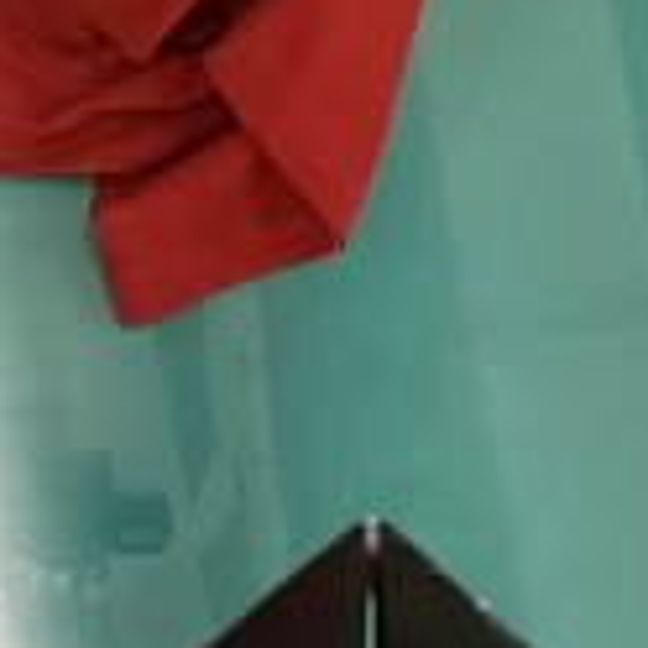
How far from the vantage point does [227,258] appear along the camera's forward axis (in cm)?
43.7

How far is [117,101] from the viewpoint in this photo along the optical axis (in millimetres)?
424

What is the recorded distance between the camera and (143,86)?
1.394ft

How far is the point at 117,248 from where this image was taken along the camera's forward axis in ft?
1.411

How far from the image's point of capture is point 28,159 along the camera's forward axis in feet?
1.409

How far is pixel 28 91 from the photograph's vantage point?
42.4 centimetres

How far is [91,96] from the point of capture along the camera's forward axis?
0.425 m

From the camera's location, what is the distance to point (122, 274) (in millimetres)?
432

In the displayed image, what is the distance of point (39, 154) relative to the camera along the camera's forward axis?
42.9cm
